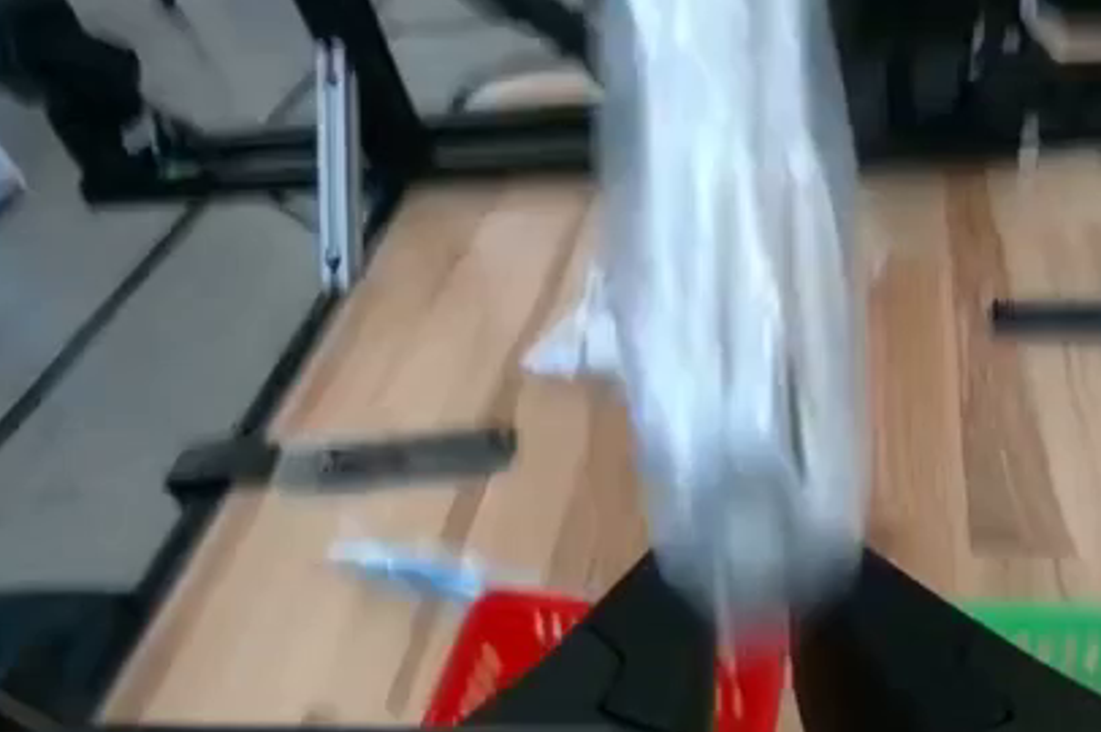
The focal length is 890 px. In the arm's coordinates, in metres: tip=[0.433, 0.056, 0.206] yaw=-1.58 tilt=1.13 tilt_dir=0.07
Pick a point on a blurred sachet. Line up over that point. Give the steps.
Blurred sachet: pixel (725, 261)
Going straight down, the gripper lands at: (754, 548)
Offset right in the image ≈ 0.001 m
Offset up in the image ≈ 0.006 m
Image right, in the arm's axes = (cos(yaw), sin(yaw)) = (cos(-1.58), sin(-1.58)) = (-0.009, -1.000)
Image up, in the arm's axes = (-sin(yaw), cos(yaw)) = (1.000, -0.009)
Move = offset right * image right + offset up * image up = 0.001 * (-0.009, -1.000) + 0.006 * (1.000, -0.009) = (0.006, -0.001) m
New position = tip + move = (0.433, 0.056) + (0.006, -0.001) = (0.439, 0.055) m
Length of the move = sqrt(0.006^2 + (-0.001)^2) = 0.006 m
Already lined up (within 0.02 m)? 0.006 < 0.02, so yes
